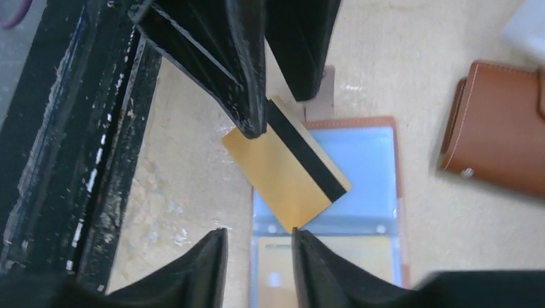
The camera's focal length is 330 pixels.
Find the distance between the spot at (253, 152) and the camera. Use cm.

about 23.4 centimetres

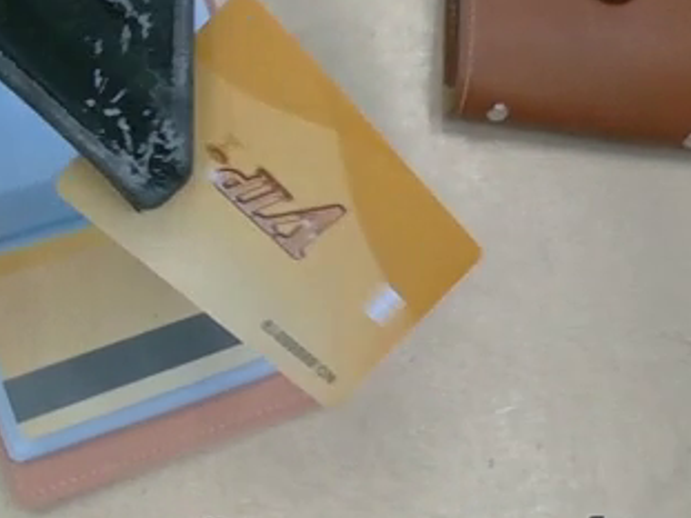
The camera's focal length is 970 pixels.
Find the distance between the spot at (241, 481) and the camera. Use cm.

about 29.3 centimetres

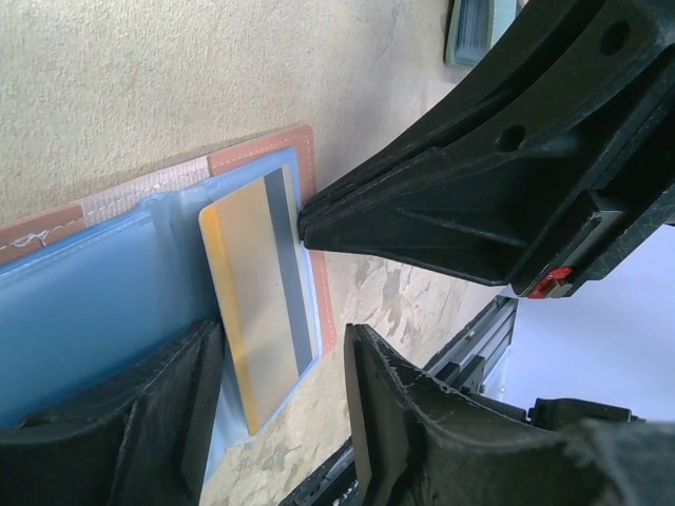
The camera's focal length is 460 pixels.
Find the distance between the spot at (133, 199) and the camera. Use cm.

about 12.0 centimetres

